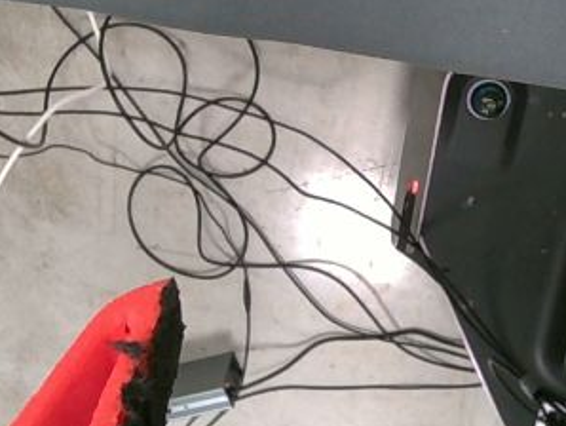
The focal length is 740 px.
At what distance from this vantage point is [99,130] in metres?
1.286

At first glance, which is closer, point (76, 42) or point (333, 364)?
point (76, 42)

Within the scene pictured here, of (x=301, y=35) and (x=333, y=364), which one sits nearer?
(x=301, y=35)

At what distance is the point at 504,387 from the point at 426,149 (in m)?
0.334

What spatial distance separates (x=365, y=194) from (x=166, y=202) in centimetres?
35.3

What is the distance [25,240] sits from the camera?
141.3 cm

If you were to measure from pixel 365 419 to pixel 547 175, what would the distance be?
2.563ft

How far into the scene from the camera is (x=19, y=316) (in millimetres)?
1498

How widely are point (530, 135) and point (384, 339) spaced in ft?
2.091

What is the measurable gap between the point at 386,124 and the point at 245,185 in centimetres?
26.8

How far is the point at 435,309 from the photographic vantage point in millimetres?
1382

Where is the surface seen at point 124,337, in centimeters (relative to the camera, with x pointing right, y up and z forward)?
(-1.8, -1.4, 8.8)

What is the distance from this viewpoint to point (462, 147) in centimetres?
90.1

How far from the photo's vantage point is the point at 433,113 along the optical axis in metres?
0.911

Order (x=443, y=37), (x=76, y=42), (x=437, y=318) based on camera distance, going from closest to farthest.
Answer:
(x=443, y=37) → (x=76, y=42) → (x=437, y=318)

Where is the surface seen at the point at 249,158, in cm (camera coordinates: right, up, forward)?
(-5.5, 9.4, 127.4)

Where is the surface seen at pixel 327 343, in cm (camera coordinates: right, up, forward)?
(8.7, -24.6, 144.2)

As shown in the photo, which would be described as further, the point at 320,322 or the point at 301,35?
the point at 320,322

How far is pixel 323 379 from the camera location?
1483mm

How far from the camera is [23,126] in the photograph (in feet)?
4.244

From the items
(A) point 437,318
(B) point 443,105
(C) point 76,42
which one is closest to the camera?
(B) point 443,105

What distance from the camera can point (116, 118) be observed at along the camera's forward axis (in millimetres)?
1267

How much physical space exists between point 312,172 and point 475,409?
60.2 centimetres
